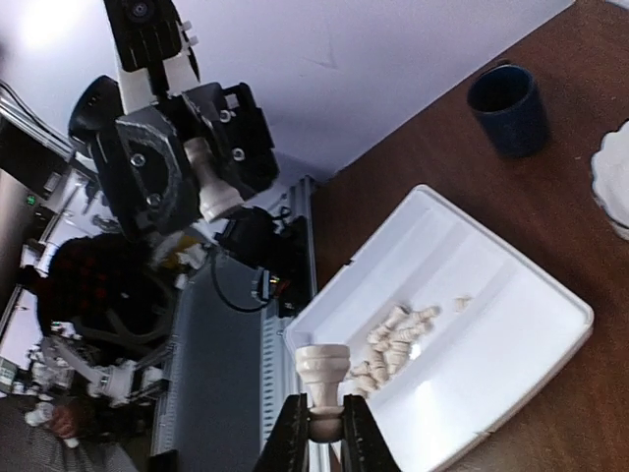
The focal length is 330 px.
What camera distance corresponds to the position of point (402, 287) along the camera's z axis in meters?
0.38

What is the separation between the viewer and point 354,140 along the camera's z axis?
2.201ft

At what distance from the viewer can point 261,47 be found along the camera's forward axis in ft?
1.69

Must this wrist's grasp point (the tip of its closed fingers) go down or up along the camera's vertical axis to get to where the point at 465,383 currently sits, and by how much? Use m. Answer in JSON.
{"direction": "down", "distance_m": 0.087}

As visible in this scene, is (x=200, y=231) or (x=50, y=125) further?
(x=200, y=231)

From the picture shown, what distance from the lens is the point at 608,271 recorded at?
0.741ft

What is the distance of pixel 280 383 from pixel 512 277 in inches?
12.90

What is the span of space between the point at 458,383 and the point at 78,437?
1.08m

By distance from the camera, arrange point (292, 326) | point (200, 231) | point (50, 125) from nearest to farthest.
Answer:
point (292, 326) → point (50, 125) → point (200, 231)

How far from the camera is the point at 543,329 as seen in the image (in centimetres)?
24.6

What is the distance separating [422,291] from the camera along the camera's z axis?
0.36 metres

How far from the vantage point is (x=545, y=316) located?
25.0 centimetres

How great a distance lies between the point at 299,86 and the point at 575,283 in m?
0.54

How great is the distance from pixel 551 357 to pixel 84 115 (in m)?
0.42

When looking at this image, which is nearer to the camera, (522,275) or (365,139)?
(522,275)

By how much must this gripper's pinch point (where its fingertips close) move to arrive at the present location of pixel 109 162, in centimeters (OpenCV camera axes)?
(-12.1, -9.5, 6.9)

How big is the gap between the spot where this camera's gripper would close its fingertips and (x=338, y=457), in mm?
297

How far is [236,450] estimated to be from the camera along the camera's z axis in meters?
0.42

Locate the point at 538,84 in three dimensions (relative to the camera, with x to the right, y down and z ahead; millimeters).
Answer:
(311, -212, 371)

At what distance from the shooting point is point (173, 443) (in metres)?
0.52

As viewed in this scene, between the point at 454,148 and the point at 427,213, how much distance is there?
4.33 inches

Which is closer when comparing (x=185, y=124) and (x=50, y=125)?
(x=185, y=124)

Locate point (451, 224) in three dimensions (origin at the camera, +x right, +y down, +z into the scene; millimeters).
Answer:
(152, -10, 364)

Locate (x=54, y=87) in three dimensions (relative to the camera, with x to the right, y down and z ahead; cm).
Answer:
(-53.7, -29.7, 48.2)

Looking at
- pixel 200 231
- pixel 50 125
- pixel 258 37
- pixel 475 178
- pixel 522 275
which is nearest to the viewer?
pixel 522 275

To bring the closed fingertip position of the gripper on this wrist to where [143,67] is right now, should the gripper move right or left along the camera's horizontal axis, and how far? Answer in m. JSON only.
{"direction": "left", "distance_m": 0.100}

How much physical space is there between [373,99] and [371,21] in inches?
6.17
